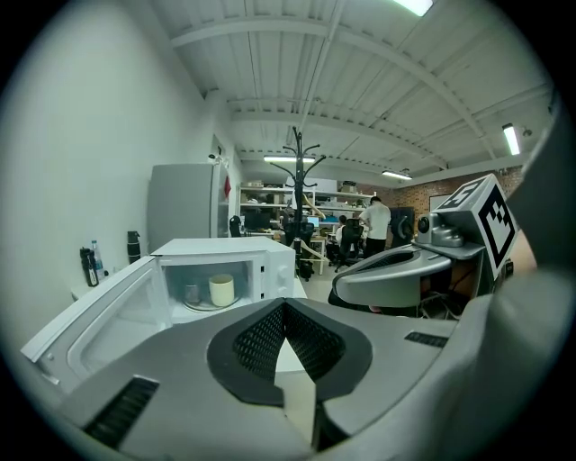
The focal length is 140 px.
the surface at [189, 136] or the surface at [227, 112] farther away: the surface at [227, 112]
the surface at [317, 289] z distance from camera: 2.09 m
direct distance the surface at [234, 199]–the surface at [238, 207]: 0.27 m
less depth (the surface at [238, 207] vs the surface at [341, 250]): the surface at [341, 250]
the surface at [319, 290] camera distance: 2.06 m
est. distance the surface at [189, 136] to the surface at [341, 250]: 3.15 m
